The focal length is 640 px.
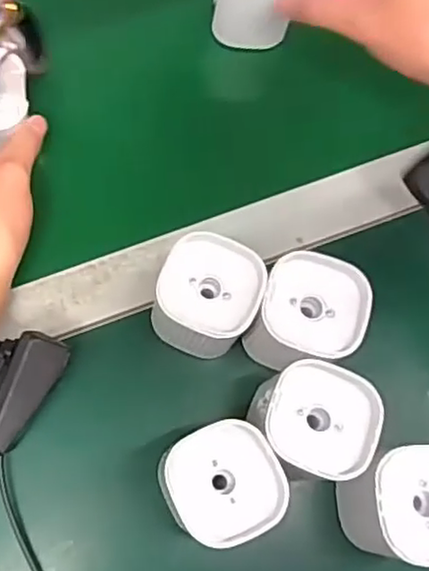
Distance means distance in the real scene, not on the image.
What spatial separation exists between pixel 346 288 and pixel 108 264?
14.6 cm

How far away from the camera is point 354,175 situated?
0.433m

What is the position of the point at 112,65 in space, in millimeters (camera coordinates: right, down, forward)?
(-83, -175, 497)

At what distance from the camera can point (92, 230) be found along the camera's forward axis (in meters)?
0.503

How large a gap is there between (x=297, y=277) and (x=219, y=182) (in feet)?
0.682

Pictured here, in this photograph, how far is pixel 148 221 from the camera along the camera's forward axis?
530 millimetres

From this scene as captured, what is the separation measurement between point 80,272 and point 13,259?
0.217 feet

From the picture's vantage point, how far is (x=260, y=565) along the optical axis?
38.9 cm

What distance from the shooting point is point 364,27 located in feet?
1.138

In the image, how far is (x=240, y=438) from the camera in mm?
329

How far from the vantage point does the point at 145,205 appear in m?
0.527

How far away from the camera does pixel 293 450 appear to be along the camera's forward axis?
12.93 inches

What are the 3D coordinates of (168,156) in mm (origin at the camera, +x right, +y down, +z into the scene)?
(-41, -108, 531)

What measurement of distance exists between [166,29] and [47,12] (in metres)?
0.096

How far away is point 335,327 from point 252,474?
9.1 cm

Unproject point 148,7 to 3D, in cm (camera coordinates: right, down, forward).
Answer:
(-5.5, -22.6, 51.1)

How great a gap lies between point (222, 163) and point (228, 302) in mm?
223

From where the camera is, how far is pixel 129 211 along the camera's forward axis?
52.0 cm
